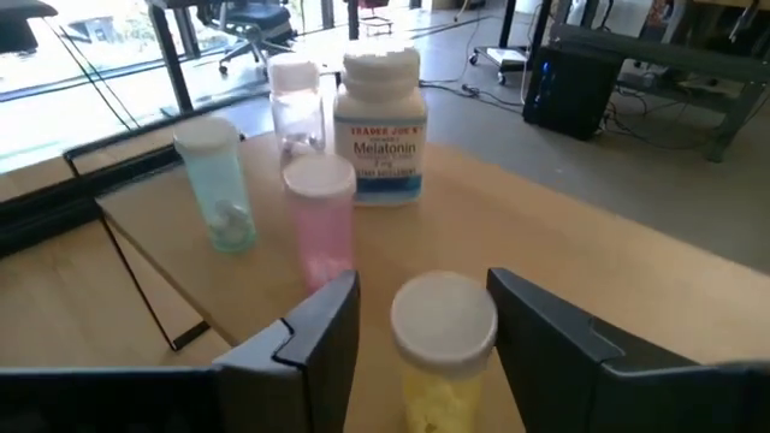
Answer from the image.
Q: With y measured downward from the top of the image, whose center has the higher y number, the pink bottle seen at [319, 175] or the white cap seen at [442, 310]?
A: The white cap.
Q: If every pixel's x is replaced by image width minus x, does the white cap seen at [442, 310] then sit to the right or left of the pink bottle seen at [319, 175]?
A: Left.
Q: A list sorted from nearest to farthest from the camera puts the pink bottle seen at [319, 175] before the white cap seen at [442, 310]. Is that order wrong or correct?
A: Wrong.
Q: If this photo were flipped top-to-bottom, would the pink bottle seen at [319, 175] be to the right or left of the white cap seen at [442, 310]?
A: Left.
